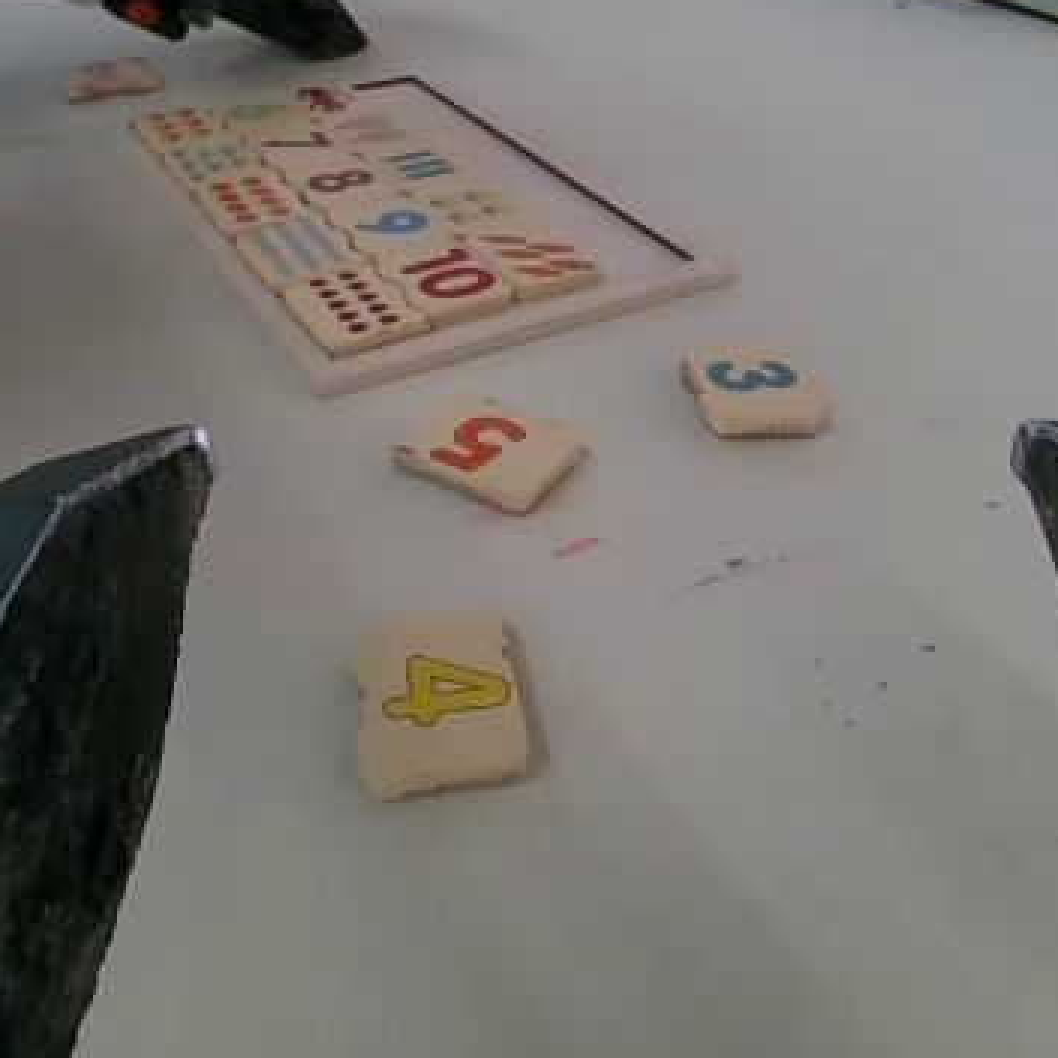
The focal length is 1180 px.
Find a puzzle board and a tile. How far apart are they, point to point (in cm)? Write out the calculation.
Puzzle board: pixel (398, 241), depth ≈ 33.6 cm
Tile: pixel (446, 725), depth ≈ 18.7 cm
Offset across the image ≈ 9.8 cm
Depth offset = 33.6 - 18.7 = 14.9 cm
Distance = √(offset across the image² + depth offset²) = √(9.8² + 14.9²) = 17.8 cm
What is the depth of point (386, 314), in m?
0.300
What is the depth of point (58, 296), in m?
0.318
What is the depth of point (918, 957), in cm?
16.0
